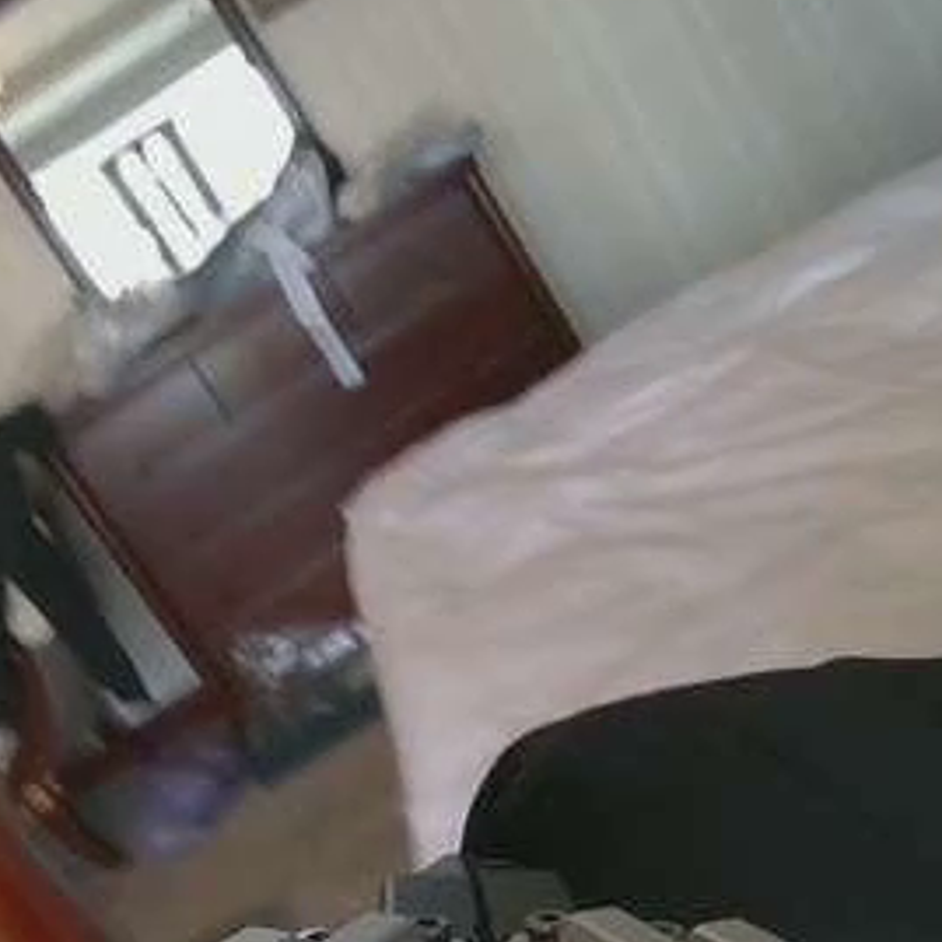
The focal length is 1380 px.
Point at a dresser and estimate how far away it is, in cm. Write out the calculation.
Location: (218, 463)
Opposite edges: (126, 572), (548, 291)
Size in pixels = √((548 - 126)² + (572 - 291)²) = 507 px
Real size ≈ 115.8 cm
Depth = focal length × real size / size in pixels = 1380 × 115.8 / 507 = 315.2 cm
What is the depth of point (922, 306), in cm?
112.5
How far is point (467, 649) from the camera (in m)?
1.015
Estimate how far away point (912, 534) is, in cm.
74.0
